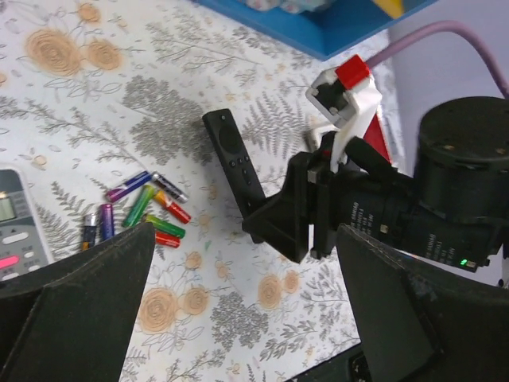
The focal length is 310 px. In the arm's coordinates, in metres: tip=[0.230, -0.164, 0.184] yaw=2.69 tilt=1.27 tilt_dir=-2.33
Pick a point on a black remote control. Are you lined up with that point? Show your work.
Black remote control: at (219, 122)
Where the gripper would land if lowered vertically: (111, 250)
Error right in the image ~ 0.080 m
Error up in the image ~ 0.135 m
Image right, in the arm's axes = (cos(yaw), sin(yaw)) = (cos(2.69), sin(2.69)) = (-0.900, 0.436)
Image up, in the arm's axes = (-sin(yaw), cos(yaw)) = (-0.436, -0.900)
Move = error right * image right + error up * image up = 0.080 * (-0.900, 0.436) + 0.135 * (-0.436, -0.900) = (-0.131, -0.087) m
Target = tip + move = (0.230, -0.164) + (-0.131, -0.087) = (0.099, -0.251) m
Length of the move = sqrt((-0.131)**2 + (-0.087)**2) = 0.157 m
Lined up (within 0.02 m)? 0.157 >= 0.02, so no
